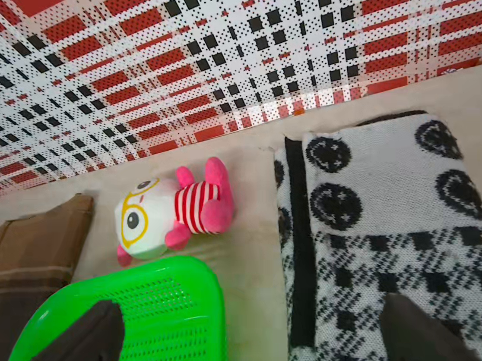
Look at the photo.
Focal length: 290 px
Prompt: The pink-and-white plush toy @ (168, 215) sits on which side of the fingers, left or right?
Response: left

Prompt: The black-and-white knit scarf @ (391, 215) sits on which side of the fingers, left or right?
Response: right

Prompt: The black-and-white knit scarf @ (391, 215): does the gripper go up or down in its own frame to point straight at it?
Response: down

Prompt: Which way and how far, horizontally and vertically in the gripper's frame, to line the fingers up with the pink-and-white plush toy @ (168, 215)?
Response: left 11.8 centimeters / down 18.1 centimeters

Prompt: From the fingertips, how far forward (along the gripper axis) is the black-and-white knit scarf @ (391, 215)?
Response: roughly 22.7 centimeters

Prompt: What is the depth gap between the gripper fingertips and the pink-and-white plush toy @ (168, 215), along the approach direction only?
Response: roughly 29.2 centimeters

